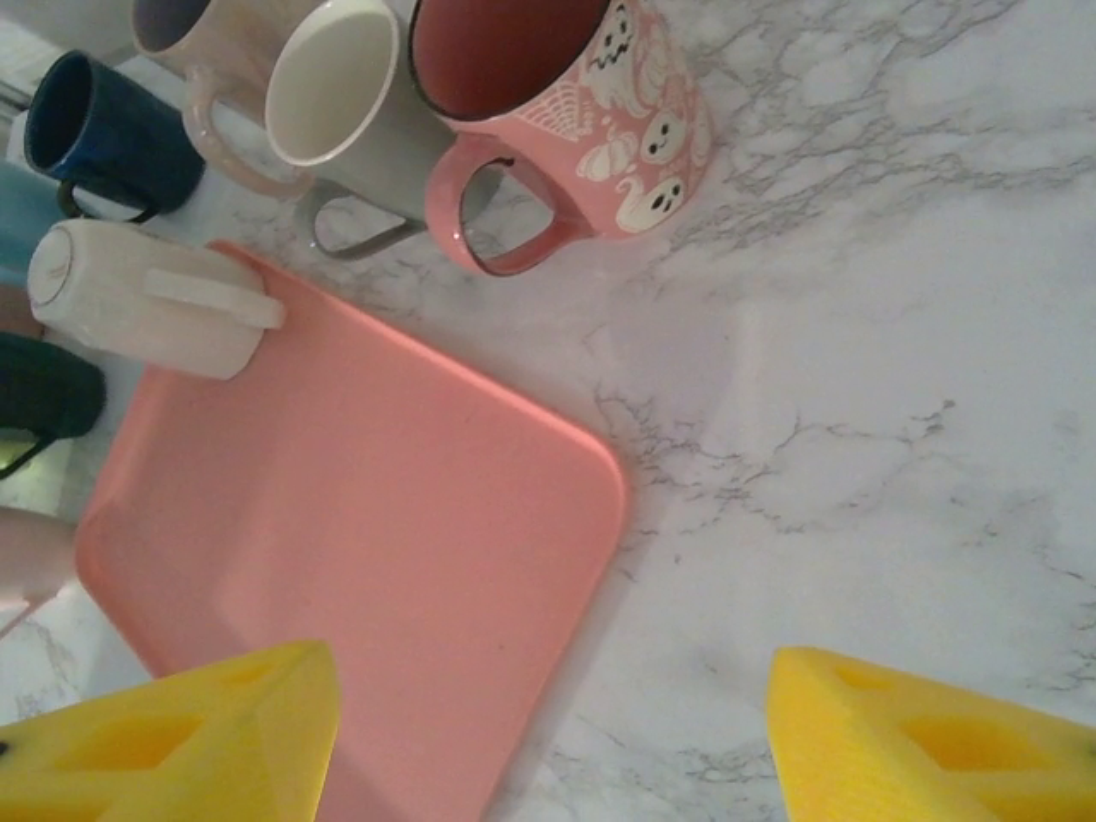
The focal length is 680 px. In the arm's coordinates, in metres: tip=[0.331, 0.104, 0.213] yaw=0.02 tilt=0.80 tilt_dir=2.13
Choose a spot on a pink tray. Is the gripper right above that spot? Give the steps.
Pink tray: at (360, 495)
Where the gripper would land: (792, 609)
Error right in the image ≈ -0.227 m
Error up in the image ≈ 0.057 m
Image right, in the arm's axes = (cos(yaw), sin(yaw)) = (cos(0.02), sin(0.02)) = (1.000, 0.020)
Image up, in the arm's axes = (-sin(yaw), cos(yaw)) = (-0.020, 1.000)
Move = error right * image right + error up * image up = -0.227 * (1.000, 0.020) + 0.057 * (-0.020, 1.000) = (-0.228, 0.052) m
Target = tip + move = (0.331, 0.104) + (-0.228, 0.052) = (0.103, 0.156) m
Length of the move = sqrt((-0.228)^2 + 0.052^2) = 0.234 m
Lined up (within 0.02 m)? 0.234 >= 0.02, so no
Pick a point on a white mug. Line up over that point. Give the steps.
White mug: at (139, 295)
Where the gripper would land: (792, 609)
Error right in the image ≈ -0.319 m
Error up in the image ≈ 0.164 m
Image right, in the arm's axes = (cos(yaw), sin(yaw)) = (cos(0.02), sin(0.02)) = (1.000, 0.020)
Image up, in the arm's axes = (-sin(yaw), cos(yaw)) = (-0.020, 1.000)
Move = error right * image right + error up * image up = -0.319 * (1.000, 0.020) + 0.164 * (-0.020, 1.000) = (-0.322, 0.158) m
Target = tip + move = (0.331, 0.104) + (-0.322, 0.158) = (0.009, 0.262) m
Length of the move = sqrt((-0.322)^2 + 0.158^2) = 0.359 m
Already lined up (within 0.02 m)? 0.359 >= 0.02, so no
